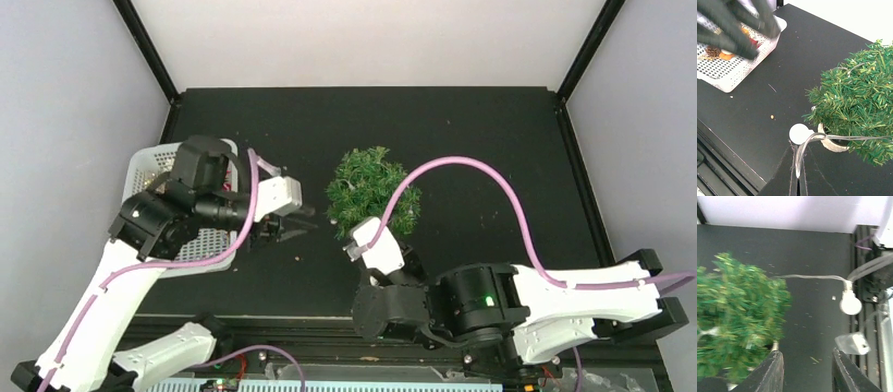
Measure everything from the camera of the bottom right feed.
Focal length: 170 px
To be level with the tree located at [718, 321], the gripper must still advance 11.6 cm.
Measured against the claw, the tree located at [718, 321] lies left.
